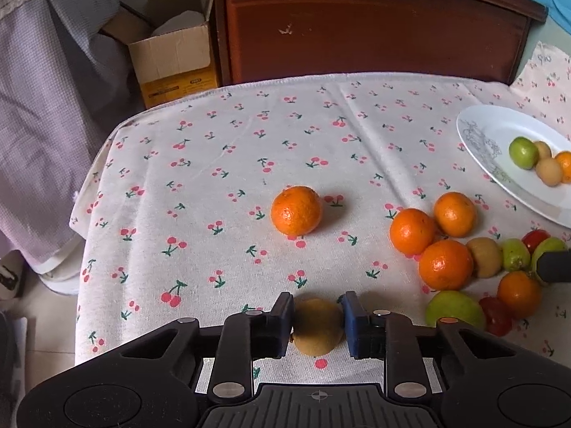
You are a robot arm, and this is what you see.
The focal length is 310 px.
Estimate how far from the lens the brown kiwi is. I need it in cm. 13.2 cm
Hey, which is nearer the camera, the tabletop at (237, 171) or the open cardboard box? The tabletop
depth from camera for the lone orange
I need it in cm. 18.5 cm
What's the lone orange's width? I need it in cm. 3.4 cm
